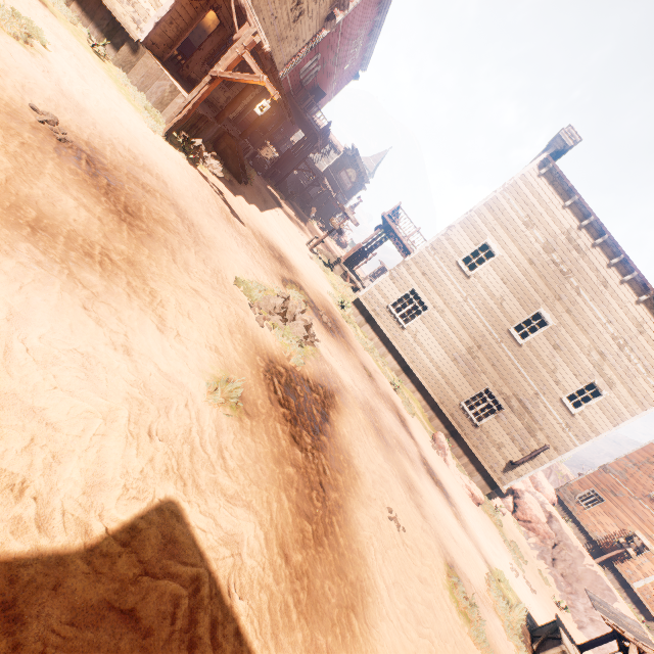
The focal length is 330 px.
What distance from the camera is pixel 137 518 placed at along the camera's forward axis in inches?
90.1

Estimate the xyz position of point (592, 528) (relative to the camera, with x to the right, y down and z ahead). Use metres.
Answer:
(18.94, 14.42, 23.36)

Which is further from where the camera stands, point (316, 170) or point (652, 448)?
point (316, 170)

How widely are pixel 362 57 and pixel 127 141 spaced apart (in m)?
29.7

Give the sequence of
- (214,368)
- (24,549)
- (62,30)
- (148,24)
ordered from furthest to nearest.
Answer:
(148,24) > (62,30) > (214,368) > (24,549)

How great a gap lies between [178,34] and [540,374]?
19.0 metres

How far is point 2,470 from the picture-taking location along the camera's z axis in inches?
73.6

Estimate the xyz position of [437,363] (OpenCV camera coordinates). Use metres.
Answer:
(5.49, 1.80, 16.19)

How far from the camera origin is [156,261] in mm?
4684

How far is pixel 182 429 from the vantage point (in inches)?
122

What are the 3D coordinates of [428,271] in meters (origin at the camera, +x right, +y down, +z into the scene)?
(4.93, -2.70, 15.84)

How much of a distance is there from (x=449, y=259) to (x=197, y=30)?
1735cm

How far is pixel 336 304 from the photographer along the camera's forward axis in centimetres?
1523

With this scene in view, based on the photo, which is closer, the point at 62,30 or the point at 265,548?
the point at 265,548

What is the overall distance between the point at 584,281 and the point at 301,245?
44.2 ft

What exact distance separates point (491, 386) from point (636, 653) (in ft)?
38.4

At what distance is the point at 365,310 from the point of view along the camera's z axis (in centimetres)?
1673

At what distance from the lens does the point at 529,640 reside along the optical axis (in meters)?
8.17

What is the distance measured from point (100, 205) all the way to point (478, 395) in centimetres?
1654

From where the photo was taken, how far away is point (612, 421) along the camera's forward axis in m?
14.9

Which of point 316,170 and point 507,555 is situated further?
point 316,170

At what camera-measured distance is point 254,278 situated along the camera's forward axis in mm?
7859

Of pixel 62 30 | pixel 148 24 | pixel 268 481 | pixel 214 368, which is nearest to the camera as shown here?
pixel 268 481
